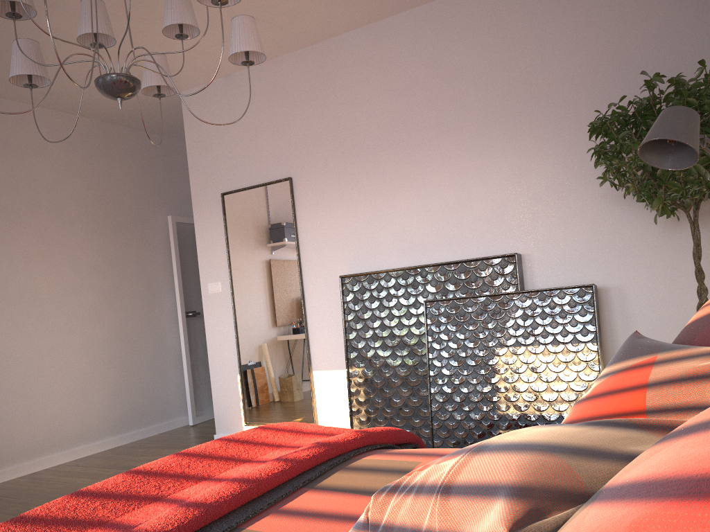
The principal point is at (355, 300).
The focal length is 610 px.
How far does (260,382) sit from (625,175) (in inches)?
118

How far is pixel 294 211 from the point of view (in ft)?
14.9

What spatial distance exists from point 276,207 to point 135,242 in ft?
6.16

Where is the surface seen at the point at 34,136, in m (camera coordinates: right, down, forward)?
(-2.60, -1.33, 4.98)

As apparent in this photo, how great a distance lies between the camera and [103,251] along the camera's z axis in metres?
5.46

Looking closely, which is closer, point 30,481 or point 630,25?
point 630,25

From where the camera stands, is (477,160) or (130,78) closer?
(130,78)

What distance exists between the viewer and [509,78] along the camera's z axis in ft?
12.2

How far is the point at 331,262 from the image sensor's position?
14.5 feet

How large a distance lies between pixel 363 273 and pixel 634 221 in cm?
170

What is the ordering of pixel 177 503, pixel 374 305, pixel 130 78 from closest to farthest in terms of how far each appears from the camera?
pixel 177 503
pixel 130 78
pixel 374 305

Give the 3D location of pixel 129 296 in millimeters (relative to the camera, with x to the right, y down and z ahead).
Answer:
(-2078, -33, 5653)

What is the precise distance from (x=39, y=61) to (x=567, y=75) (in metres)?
2.75

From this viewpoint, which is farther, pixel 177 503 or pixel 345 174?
pixel 345 174

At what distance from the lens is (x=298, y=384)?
4.59 metres

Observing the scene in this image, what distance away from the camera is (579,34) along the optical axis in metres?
3.50

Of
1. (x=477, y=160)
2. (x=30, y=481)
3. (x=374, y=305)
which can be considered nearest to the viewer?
(x=477, y=160)

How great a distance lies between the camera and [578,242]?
3.56m

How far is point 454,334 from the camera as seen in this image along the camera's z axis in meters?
3.77

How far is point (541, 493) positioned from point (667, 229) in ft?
9.96

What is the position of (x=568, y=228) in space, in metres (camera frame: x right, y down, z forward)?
(1.24, -0.41, 3.58)

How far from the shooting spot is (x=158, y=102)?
5224 millimetres

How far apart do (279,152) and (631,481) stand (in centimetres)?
431
